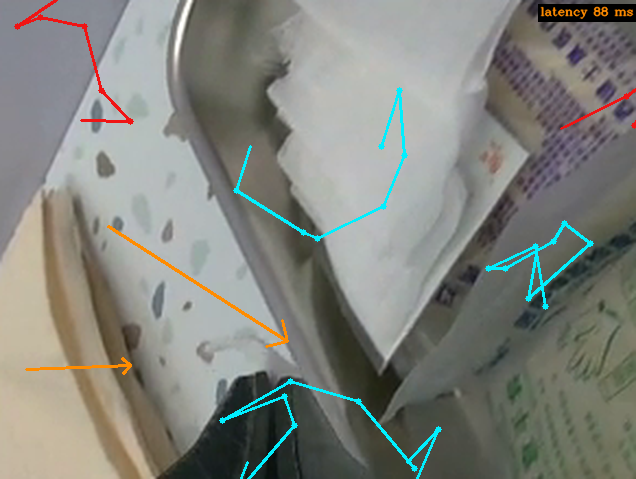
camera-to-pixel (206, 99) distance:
0.271 m
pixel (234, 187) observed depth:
0.251 m
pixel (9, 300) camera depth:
0.431 m
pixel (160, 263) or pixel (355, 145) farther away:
pixel (160, 263)
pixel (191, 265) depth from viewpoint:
0.340 m
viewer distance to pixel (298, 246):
0.248 m
